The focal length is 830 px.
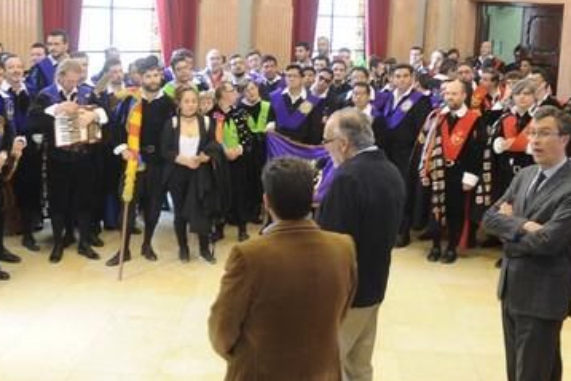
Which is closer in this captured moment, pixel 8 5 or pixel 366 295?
pixel 366 295

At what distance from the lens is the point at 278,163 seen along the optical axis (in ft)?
9.70

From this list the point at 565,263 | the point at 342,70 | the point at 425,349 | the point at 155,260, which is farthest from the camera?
the point at 342,70

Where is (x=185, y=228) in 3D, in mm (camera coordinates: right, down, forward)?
(-883, 336, 7629)

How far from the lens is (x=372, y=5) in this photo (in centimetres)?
1411

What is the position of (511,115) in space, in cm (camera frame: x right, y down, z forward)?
(214, -71, 770)

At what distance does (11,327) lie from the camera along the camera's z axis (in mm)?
6018

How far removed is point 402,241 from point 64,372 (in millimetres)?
4116

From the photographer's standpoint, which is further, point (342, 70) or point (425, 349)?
point (342, 70)

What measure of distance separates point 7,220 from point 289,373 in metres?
5.87

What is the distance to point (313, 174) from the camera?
2.97m

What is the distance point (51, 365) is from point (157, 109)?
9.08 feet

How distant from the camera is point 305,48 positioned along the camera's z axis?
11654 millimetres

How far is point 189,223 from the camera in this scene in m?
8.25

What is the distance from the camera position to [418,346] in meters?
5.87

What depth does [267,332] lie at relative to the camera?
2.82m

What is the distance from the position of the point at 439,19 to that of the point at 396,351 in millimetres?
10357

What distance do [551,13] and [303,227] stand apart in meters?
12.2

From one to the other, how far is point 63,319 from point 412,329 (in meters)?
2.52

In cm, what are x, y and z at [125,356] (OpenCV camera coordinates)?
(-102, 106, 558)

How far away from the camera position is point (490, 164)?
26.1 ft

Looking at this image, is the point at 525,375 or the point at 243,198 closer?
the point at 525,375

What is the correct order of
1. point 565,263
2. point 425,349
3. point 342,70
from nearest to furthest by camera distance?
point 565,263, point 425,349, point 342,70
